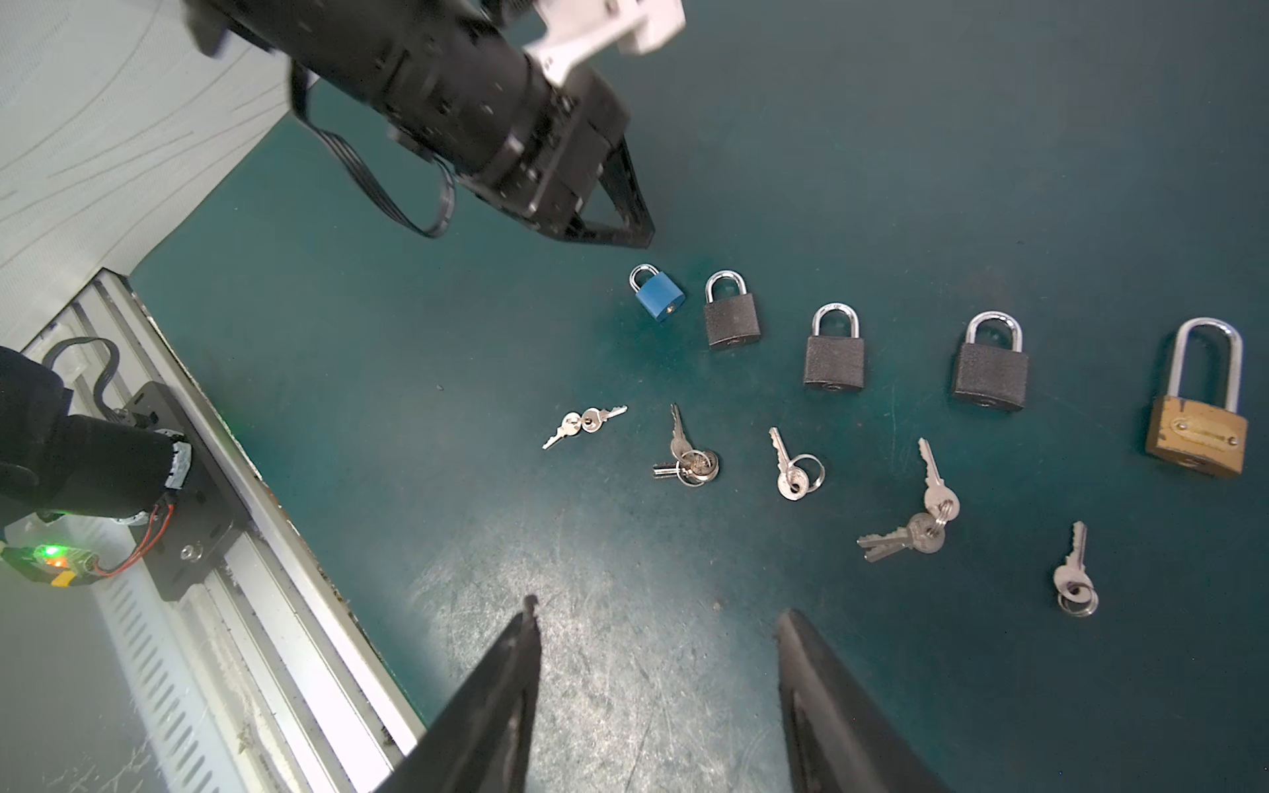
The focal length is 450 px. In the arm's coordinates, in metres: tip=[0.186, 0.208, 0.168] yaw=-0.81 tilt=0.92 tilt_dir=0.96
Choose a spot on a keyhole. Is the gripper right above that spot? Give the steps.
Keyhole: at (665, 312)
Spot straight below the gripper: (727, 613)
Error right in the picture ≈ -0.029 m
Error up in the picture ≈ 0.170 m
Picture right, in the arm's axes = (cos(yaw), sin(yaw)) = (cos(-0.81), sin(-0.81)) = (0.689, -0.724)
Picture up, in the arm's axes = (-sin(yaw), cos(yaw)) = (0.724, 0.689)
Move = error right × picture right + error up × picture up = -0.029 × (0.689, -0.724) + 0.170 × (0.724, 0.689) = (0.103, 0.138) m
New position = tip + move = (0.186, 0.208) + (0.103, 0.138) = (0.289, 0.346) m
Distance to move = √(0.103² + 0.138²) = 0.172 m
Lined up (within 0.02 m)? 0.172 ≥ 0.02, so no
